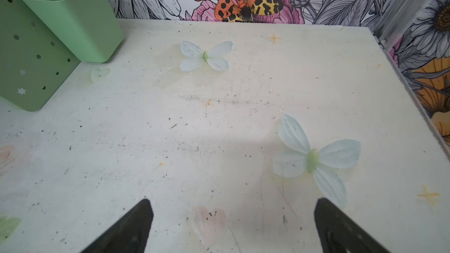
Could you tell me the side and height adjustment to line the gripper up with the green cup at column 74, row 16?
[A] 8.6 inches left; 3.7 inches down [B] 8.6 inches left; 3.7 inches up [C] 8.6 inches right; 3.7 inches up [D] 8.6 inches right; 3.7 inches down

[B]

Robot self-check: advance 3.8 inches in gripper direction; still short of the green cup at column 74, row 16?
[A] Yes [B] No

[A]

